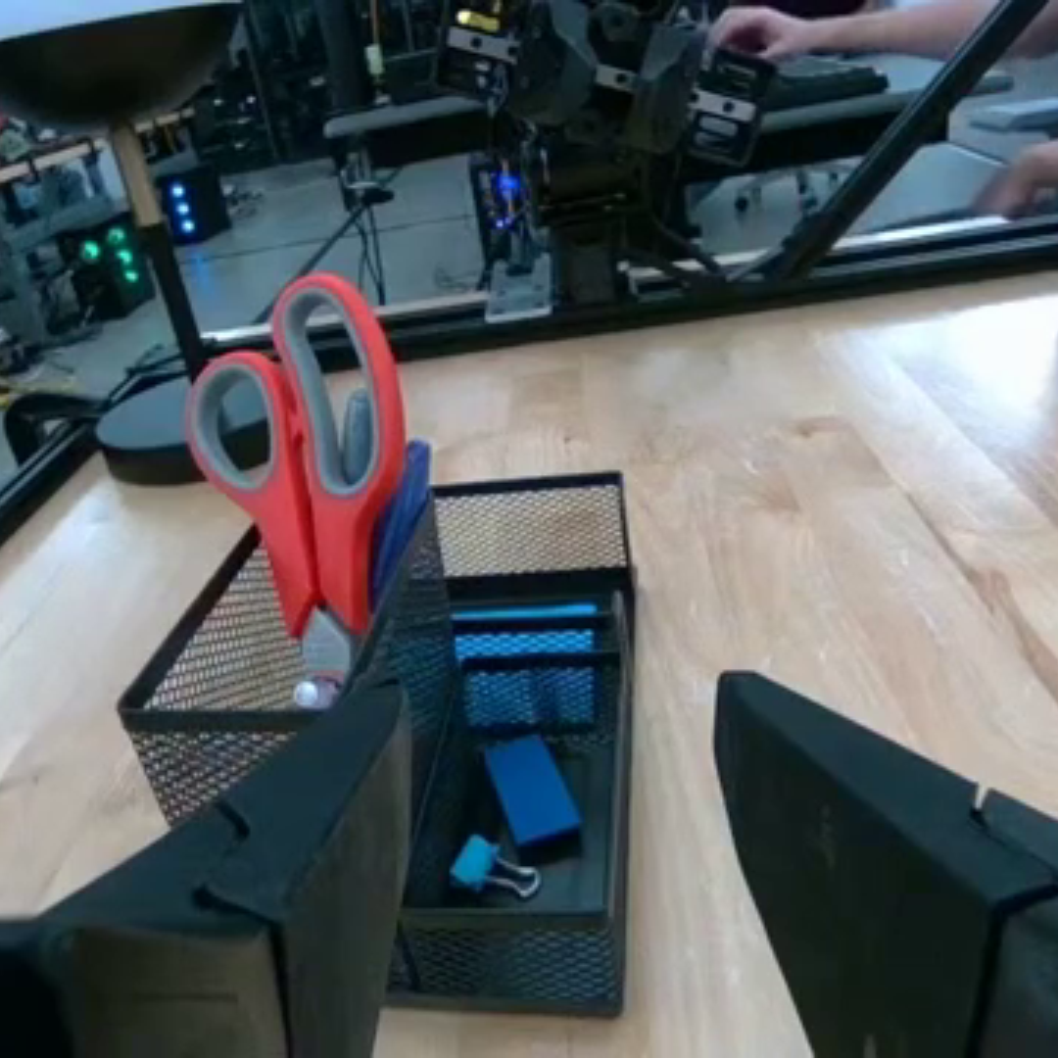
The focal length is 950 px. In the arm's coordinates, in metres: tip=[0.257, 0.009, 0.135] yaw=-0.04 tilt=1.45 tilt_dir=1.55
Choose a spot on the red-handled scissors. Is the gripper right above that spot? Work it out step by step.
Red-handled scissors: at (315, 501)
Where the gripper would land: below the picture
Gap right in the picture ~ -0.060 m
Gap up in the picture ~ 0.160 m
Picture right, in the arm's axes = (cos(yaw), sin(yaw)) = (cos(-0.04), sin(-0.04)) = (0.999, -0.040)
Picture up, in the arm's axes = (-sin(yaw), cos(yaw)) = (0.040, 0.999)
Move = gap right * picture right + gap up * picture up = -0.060 * (0.999, -0.040) + 0.160 * (0.040, 0.999) = (-0.054, 0.162) m
New position = tip + move = (0.257, 0.009) + (-0.054, 0.162) = (0.203, 0.171) m
Length of the move = sqrt((-0.054)**2 + 0.162**2) = 0.171 m
Lined up (within 0.02 m)? 0.171 >= 0.02, so no
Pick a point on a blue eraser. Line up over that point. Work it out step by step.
Blue eraser: at (524, 774)
Where the gripper would land: below the picture
Gap right in the picture ~ -0.014 m
Gap up in the picture ~ 0.154 m
Picture right, in the arm's axes = (cos(yaw), sin(yaw)) = (cos(-0.04), sin(-0.04)) = (0.999, -0.040)
Picture up, in the arm's axes = (-sin(yaw), cos(yaw)) = (0.040, 0.999)
Move = gap right * picture right + gap up * picture up = -0.014 * (0.999, -0.040) + 0.154 * (0.040, 0.999) = (-0.008, 0.154) m
New position = tip + move = (0.257, 0.009) + (-0.008, 0.154) = (0.249, 0.163) m
Length of the move = sqrt((-0.008)**2 + 0.154**2) = 0.154 m
Lined up to begin with (within 0.02 m)? 0.154 >= 0.02, so no
